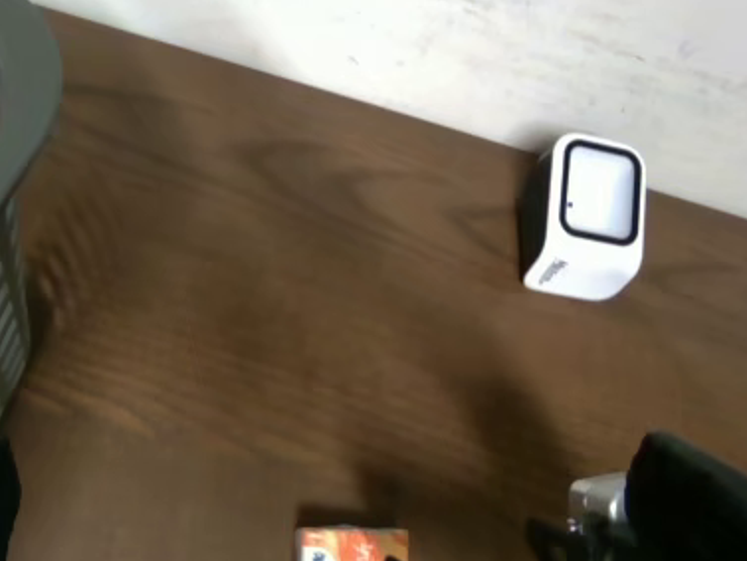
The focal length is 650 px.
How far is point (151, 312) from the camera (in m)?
0.489
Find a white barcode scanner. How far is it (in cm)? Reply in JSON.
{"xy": [587, 181], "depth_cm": 53.8}
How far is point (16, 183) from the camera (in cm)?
24.3
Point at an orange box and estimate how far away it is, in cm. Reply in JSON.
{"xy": [341, 556], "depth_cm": 40.5}
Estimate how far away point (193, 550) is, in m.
0.417
